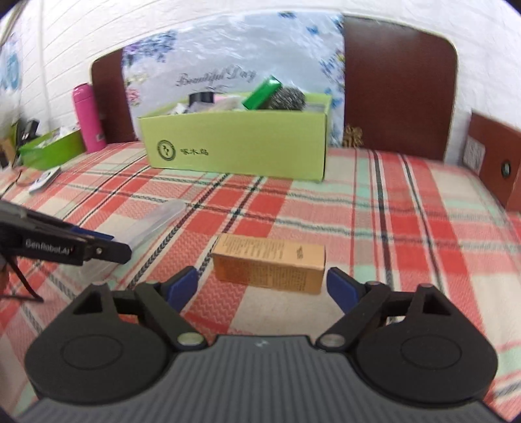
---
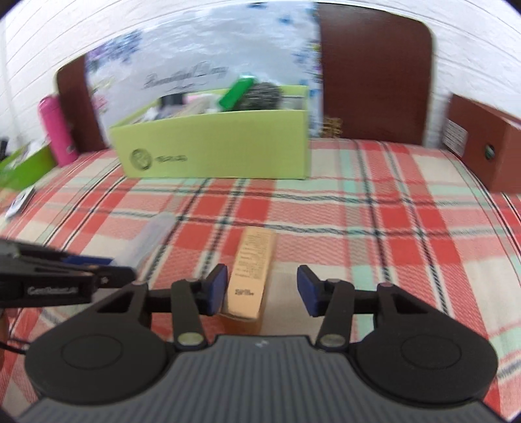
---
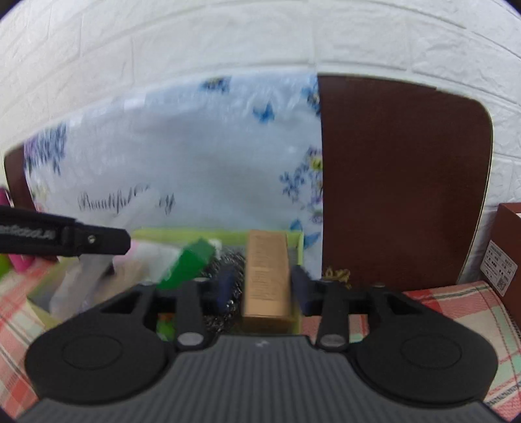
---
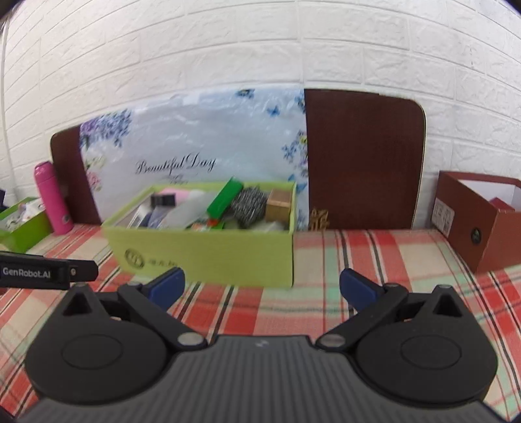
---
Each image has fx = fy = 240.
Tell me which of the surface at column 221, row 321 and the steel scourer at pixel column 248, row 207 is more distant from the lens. the steel scourer at pixel column 248, row 207
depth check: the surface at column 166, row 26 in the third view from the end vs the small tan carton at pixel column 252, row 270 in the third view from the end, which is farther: the surface at column 166, row 26 in the third view from the end
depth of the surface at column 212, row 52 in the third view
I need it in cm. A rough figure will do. 21 centimeters
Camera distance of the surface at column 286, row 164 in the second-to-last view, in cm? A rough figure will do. 22 centimeters
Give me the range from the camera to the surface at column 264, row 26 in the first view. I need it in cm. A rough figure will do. 33 centimeters
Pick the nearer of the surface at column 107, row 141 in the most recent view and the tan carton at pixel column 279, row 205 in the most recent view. the tan carton at pixel column 279, row 205 in the most recent view
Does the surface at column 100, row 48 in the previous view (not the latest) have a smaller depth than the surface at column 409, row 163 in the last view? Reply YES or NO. YES
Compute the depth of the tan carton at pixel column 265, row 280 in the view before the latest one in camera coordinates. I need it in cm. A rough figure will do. 13 centimeters
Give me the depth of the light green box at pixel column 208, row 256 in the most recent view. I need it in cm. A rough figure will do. 29 centimeters
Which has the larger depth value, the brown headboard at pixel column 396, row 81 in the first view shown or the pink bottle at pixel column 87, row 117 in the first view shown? the pink bottle
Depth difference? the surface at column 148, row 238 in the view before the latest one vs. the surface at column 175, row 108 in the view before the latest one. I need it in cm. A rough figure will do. 6 centimeters
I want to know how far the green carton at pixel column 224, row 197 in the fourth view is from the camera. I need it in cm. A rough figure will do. 32 centimeters
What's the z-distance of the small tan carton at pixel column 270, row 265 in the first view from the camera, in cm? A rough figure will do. 16 centimeters
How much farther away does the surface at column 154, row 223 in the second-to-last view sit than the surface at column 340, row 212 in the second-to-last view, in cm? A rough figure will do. 4 centimeters
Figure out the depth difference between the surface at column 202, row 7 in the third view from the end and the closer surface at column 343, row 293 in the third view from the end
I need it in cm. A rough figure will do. 23 centimeters
